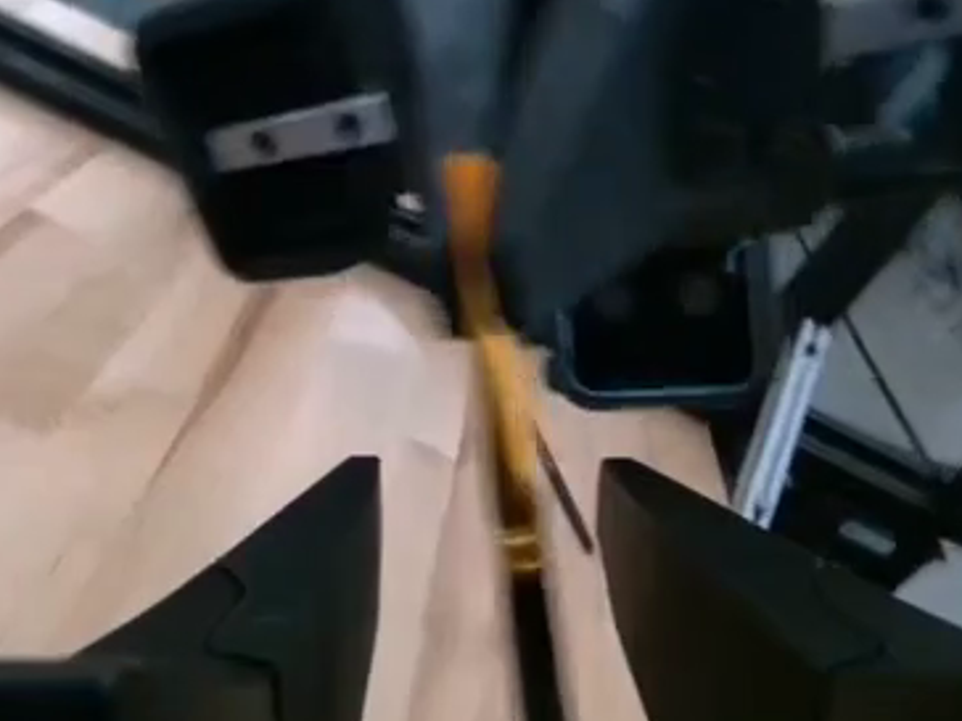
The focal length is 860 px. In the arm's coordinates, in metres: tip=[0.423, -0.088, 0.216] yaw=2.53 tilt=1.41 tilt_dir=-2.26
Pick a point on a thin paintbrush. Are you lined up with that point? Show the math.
Thin paintbrush: pixel (495, 373)
Going straight down, the gripper lands: below the picture
Offset right in the picture ≈ -0.012 m
Offset up in the picture ≈ -0.006 m (measured in the arm's xy plane; from this camera angle, the point appears above the landing spot)
Picture right, in the arm's axes = (cos(yaw), sin(yaw)) = (cos(2.53), sin(2.53)) = (-0.819, 0.574)
Picture up, in the arm's axes = (-sin(yaw), cos(yaw)) = (-0.574, -0.819)
Move = offset right * picture right + offset up * picture up = -0.012 * (-0.819, 0.574) + (-0.006) * (-0.574, -0.819) = (0.013, -0.002) m
Target = tip + move = (0.423, -0.088) + (0.013, -0.002) = (0.436, -0.090) m
Distance to move = sqrt(0.013^2 + (-0.002)^2) = 0.013 m
Lined up (within 0.02 m)? 0.013 < 0.02, so yes
